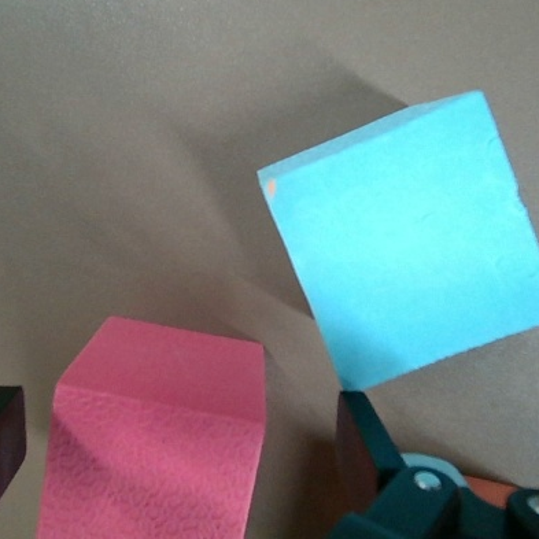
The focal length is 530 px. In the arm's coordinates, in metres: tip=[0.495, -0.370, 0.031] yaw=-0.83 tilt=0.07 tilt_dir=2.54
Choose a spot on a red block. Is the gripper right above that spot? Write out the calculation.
Red block: pixel (163, 431)
Going straight down, the gripper lands at: (182, 416)
Gap right in the picture ≈ -0.001 m
Gap up in the picture ≈ 0.009 m (measured parallel to the ground, though from here the point appears below the landing spot)
Picture right, in the arm's axes = (cos(yaw), sin(yaw)) = (cos(-0.83), sin(-0.83)) = (0.675, -0.738)
Picture up, in the arm's axes = (-sin(yaw), cos(yaw)) = (0.738, 0.675)
Move = gap right × picture right + gap up × picture up = -0.001 × (0.675, -0.738) + 0.009 × (0.738, 0.675) = (0.006, 0.007) m
Target = tip + move = (0.495, -0.370) + (0.006, 0.007) = (0.501, -0.363) m
Length of the move = √(0.006² + 0.007²) = 0.009 m
Lined up (within 0.02 m)? 0.009 < 0.02, so yes
